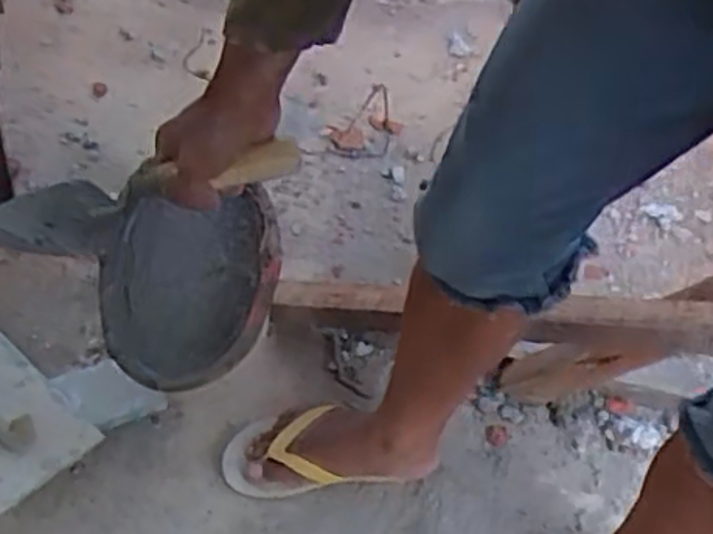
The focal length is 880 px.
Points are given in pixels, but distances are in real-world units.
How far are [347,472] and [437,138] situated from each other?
0.604 meters

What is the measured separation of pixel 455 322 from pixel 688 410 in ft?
0.743

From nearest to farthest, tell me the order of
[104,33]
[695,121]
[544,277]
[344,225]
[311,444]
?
[695,121]
[544,277]
[311,444]
[344,225]
[104,33]

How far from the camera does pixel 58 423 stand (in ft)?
3.195

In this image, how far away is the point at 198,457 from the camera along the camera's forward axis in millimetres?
1034

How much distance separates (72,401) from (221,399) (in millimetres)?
185

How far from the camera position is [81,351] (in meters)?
1.101

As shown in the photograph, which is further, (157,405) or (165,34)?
(165,34)

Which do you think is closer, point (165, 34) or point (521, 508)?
point (521, 508)

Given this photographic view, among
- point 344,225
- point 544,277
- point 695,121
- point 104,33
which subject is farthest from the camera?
point 104,33

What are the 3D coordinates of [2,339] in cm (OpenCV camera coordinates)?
(-44.7, 9.0, 106.2)

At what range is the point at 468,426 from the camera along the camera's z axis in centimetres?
111.0

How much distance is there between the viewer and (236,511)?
1.002 metres

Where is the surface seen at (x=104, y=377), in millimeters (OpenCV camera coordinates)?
(-312, 137, 1052)

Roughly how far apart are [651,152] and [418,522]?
1.740ft

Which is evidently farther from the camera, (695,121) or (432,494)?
(432,494)

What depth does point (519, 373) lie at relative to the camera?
1147 millimetres

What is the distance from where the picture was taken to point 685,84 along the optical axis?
0.611 m

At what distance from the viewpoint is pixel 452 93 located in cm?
147.4

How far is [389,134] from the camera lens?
4.560 feet

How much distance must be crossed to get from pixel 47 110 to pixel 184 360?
25.11 inches

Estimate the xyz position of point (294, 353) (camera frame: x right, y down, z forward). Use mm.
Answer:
(-82, 113, 1141)

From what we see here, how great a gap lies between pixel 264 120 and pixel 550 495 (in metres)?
0.636
